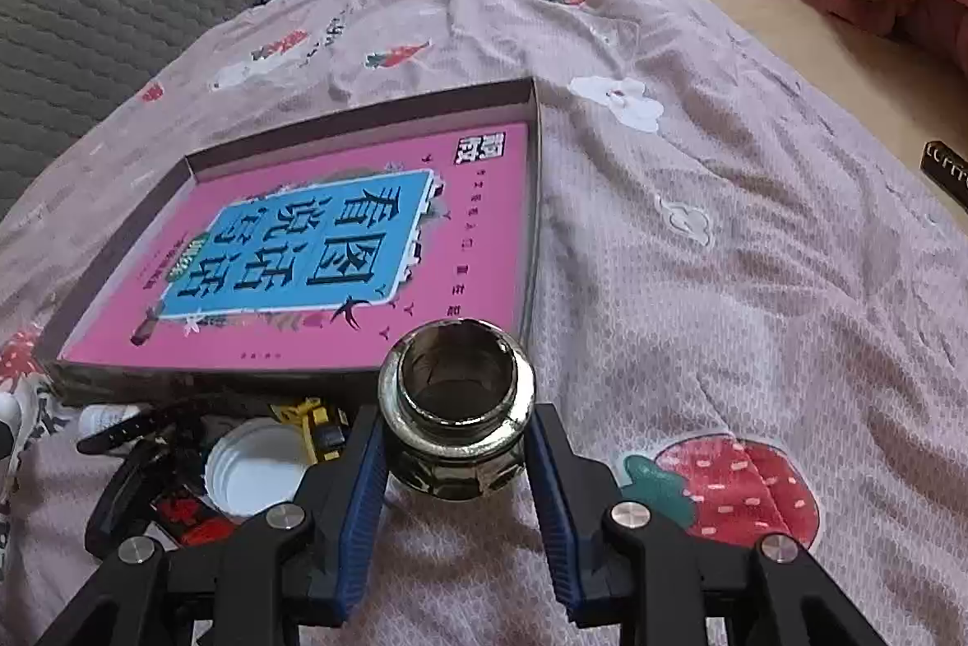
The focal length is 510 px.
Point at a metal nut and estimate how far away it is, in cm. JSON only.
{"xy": [453, 383], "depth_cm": 12.6}
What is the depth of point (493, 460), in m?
0.103
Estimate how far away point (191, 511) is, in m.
0.173
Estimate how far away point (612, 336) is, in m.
0.176
